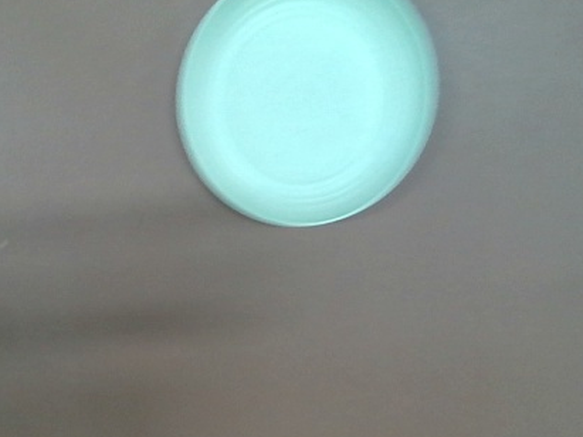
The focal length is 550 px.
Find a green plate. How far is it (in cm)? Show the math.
Pixel: (305, 90)
Opposite edges: (176, 92), (439, 92)
Apparent span = 439 - 176 = 263 px
Real span: about 23.7 cm
Distance = focal length * real span / apparent span = 550 * 23.7 / 263 = 49.6 cm
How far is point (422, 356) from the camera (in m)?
0.577
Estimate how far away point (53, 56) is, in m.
0.517
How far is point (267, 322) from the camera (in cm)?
58.0
